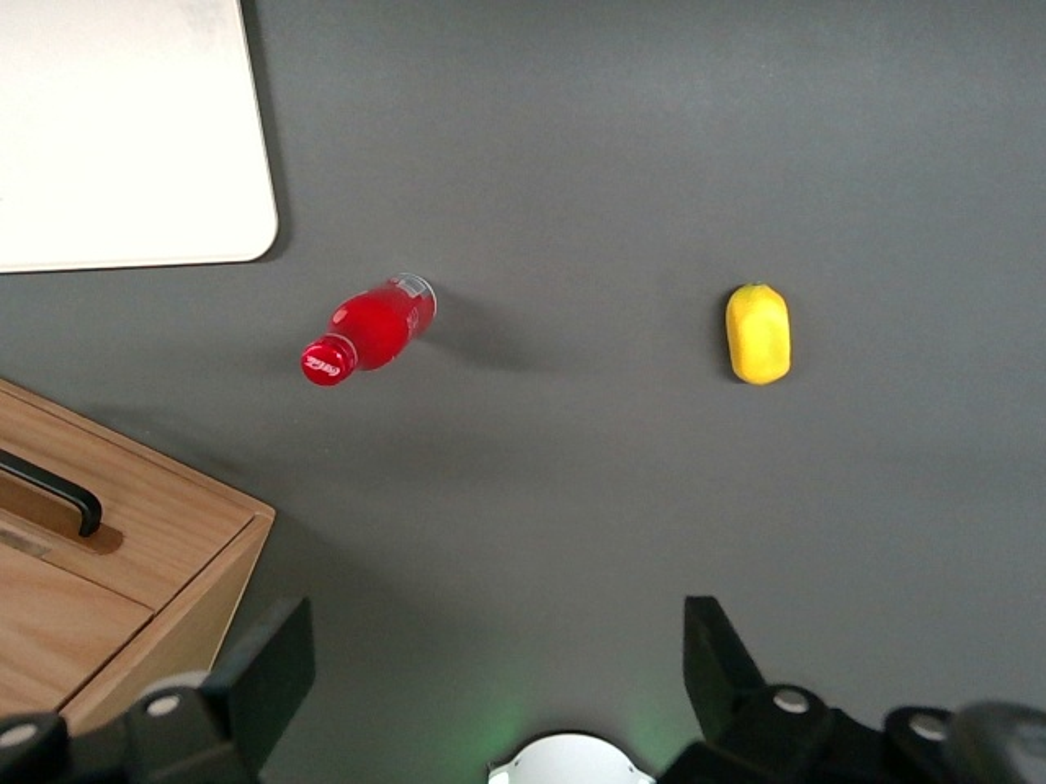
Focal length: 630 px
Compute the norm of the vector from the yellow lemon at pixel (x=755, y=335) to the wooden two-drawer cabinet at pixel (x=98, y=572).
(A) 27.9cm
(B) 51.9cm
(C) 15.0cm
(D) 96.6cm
(B)

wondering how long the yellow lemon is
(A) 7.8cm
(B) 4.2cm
(A)

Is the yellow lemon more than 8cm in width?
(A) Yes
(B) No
(B)

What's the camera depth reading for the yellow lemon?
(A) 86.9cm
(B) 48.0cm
(B)

